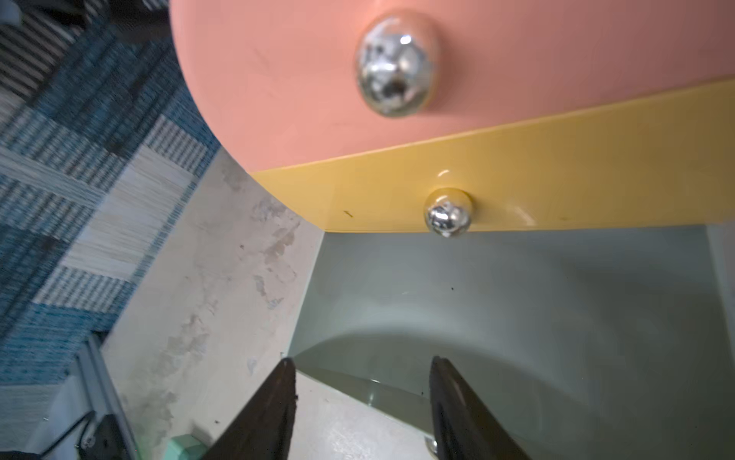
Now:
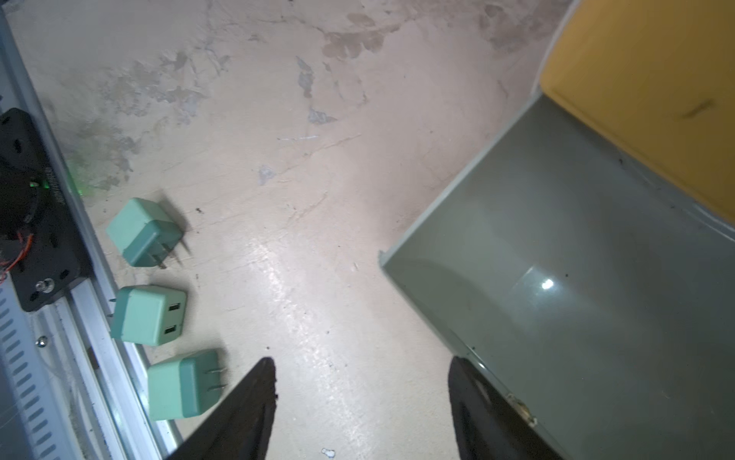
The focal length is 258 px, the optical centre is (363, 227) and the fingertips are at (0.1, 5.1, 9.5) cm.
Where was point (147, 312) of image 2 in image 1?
out of view
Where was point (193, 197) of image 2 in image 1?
[212, 413]
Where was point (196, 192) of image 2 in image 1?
[213, 408]
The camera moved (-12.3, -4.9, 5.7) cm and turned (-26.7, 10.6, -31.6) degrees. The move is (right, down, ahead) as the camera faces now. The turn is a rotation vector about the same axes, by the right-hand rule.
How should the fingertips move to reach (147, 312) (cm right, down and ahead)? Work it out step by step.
In image 1: out of view, so can't triangulate
Depth ≈ 21.4 cm
Right of the camera ≈ -17.9 cm
Down from the camera ≈ 6.6 cm
Offset = (right, down, depth) - fingertips = (-17.9, 6.6, 21.4) - (0.1, 5.1, 9.5) = (-18.0, 1.5, 11.9) cm
Between the fingers? no
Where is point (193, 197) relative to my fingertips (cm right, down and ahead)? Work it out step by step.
In image 1: (212, 413)
Lens distortion: small
With the camera's turn undone = (212, 413) rotated by (26.7, -10.6, 31.6) degrees = (119, 174)
Parallax in x = 119 - 193 = -74 px
Pixels from centre = 119 - 363 = -244 px
Depth = (focal length · move right - pixels from centre · move ahead) / parallax = (258 · (-12.3) - (-244) · 5.7) / (-74) = (-3173.4 - (-1390.8)) / (-74) = -1782.6 / (-74) = 24.1 cm
Right of the camera = (x - centre x) · depth / focal length = (193 - 363) · 24.1 / 258 = -15.9 cm
Down from the camera = (y - centre y) · depth / focal length = (197 - 227) · 24.1 / 258 = -2.8 cm
Offset = (right, down, depth) - fingertips = (-15.9, -2.8, 24.1) - (0.1, 5.1, 9.5) = (-16.0, -7.9, 14.6) cm
Between the fingers? no
